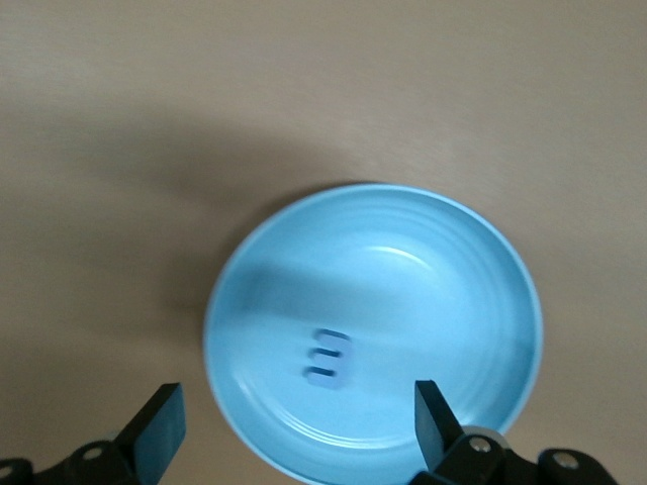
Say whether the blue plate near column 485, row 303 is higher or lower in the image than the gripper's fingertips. higher
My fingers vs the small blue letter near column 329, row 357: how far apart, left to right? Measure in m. 0.014 right
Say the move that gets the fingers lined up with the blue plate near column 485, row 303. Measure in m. 0.110 right and 0.014 up
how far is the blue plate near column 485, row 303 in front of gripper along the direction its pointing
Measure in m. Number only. 0.077
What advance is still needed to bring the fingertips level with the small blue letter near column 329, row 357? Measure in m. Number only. 0.078
